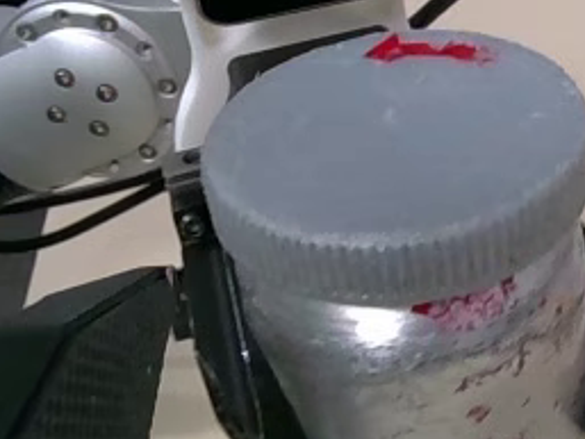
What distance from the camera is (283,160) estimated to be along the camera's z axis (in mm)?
109

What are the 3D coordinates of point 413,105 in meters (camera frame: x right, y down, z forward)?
(0.015, -0.015, 0.114)

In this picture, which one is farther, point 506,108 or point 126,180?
point 126,180

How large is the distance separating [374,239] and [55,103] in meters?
0.18

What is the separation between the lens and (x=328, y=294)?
0.10m

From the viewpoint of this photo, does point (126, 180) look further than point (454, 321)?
Yes

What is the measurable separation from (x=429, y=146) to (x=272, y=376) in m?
0.05

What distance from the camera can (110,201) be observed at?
0.43 metres

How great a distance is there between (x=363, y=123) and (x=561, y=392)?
0.04m

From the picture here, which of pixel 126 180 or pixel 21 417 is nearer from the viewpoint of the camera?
pixel 21 417

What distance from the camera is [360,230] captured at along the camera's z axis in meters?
0.10

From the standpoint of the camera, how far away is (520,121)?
106mm

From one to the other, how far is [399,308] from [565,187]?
23 millimetres

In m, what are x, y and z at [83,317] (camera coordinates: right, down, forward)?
(-0.019, 0.009, 0.084)

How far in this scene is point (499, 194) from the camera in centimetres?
9.6

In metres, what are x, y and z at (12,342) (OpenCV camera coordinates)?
(-0.024, 0.010, 0.080)

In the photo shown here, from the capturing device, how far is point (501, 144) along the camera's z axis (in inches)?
4.05

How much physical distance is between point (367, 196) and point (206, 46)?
9.2cm

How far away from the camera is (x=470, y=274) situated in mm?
95

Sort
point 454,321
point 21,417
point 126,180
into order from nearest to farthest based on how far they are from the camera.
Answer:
point 21,417 < point 454,321 < point 126,180

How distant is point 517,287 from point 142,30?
167mm

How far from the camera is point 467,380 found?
0.11 meters

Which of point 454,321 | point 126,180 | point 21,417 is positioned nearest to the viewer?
point 21,417
